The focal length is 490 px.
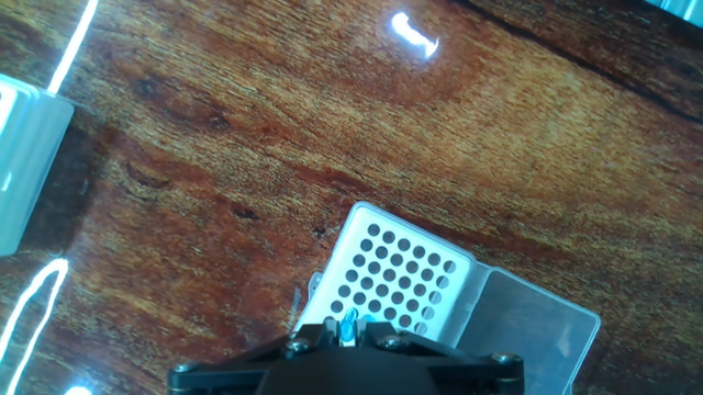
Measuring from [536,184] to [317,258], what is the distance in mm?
171

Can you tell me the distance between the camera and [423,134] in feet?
1.212

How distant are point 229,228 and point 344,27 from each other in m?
0.172

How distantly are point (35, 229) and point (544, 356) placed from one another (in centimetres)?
37.8

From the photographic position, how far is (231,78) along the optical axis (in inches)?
14.48

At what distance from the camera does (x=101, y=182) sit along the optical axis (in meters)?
0.364

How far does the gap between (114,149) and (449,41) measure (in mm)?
260

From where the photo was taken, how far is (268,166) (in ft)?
1.203

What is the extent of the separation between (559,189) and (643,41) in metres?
0.129

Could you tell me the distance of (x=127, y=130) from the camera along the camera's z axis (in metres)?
0.365

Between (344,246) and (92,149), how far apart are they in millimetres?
203

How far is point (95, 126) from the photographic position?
0.365 metres

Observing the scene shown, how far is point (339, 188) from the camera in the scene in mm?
367

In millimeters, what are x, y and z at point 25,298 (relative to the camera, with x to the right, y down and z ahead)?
(-238, 77, 360)

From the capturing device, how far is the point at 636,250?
370mm

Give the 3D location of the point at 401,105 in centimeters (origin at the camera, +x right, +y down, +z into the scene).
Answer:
(3.5, -6.5, 37.0)

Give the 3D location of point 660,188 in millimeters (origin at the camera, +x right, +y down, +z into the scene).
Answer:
(228, -4, 372)

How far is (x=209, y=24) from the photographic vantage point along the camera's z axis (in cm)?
36.8
